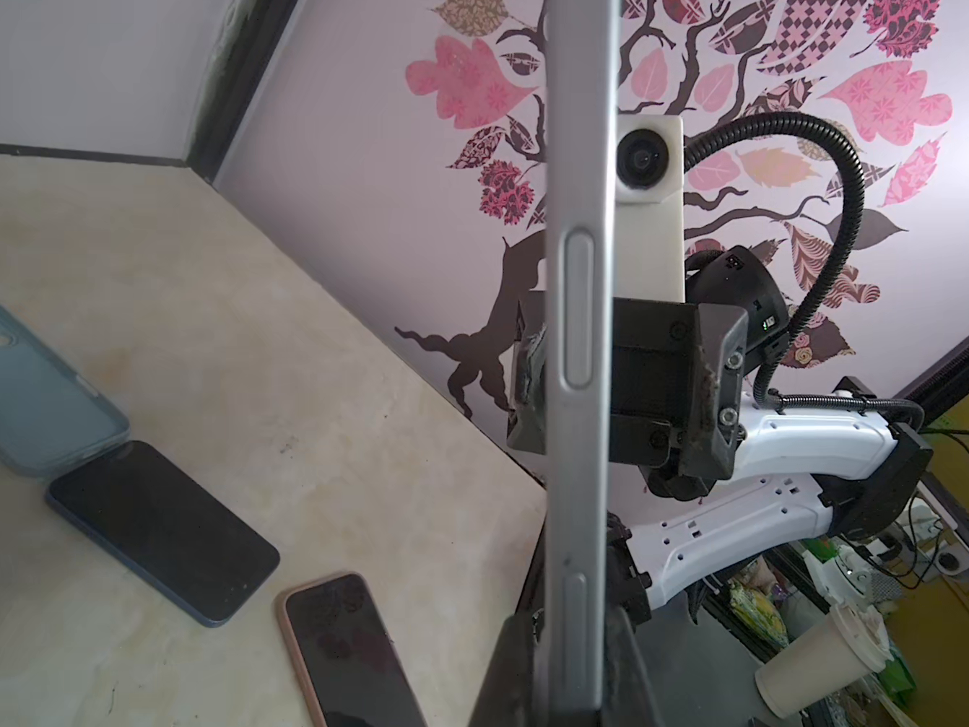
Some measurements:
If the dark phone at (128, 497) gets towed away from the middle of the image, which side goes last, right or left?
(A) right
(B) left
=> (A) right
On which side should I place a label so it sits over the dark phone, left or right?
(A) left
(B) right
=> (A) left
